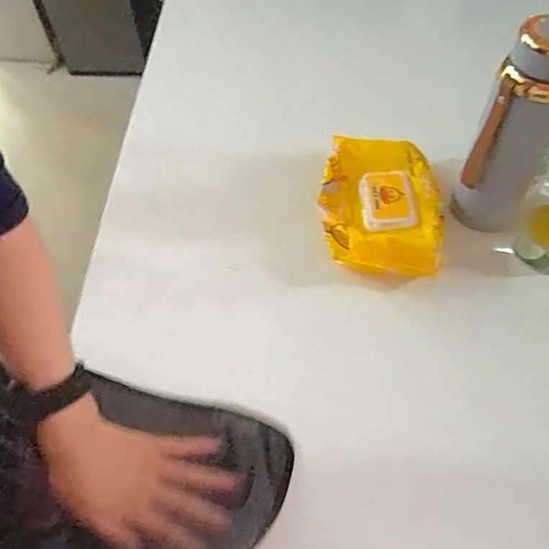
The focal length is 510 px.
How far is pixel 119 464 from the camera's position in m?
0.45

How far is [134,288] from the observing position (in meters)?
0.61

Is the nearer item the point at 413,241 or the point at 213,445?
the point at 213,445

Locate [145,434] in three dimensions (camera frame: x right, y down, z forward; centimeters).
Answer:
(-11.7, 14.6, 47.0)

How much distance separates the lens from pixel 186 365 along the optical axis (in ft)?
1.95

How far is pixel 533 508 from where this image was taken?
0.47 meters

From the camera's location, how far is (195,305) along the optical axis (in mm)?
610

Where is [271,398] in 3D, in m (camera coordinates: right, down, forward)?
(-0.003, 0.138, 0.569)

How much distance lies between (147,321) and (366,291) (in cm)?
25.8

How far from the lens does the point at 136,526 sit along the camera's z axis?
1.388ft

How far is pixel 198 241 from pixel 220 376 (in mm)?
168

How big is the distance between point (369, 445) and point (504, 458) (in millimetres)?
133

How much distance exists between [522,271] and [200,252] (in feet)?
1.26

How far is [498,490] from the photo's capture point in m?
0.48

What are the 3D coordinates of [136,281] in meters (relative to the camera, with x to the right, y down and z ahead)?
(-0.163, 0.009, 0.612)

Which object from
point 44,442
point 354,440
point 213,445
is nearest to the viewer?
point 44,442

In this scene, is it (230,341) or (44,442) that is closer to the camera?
(44,442)

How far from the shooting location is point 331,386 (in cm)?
56.1

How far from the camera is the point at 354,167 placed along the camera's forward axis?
0.65 m

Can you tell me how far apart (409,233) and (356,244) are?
0.07 m

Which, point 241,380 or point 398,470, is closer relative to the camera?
point 398,470

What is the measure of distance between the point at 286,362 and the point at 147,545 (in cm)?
23.3

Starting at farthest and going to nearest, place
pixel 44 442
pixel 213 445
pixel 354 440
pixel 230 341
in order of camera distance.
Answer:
1. pixel 230 341
2. pixel 354 440
3. pixel 213 445
4. pixel 44 442
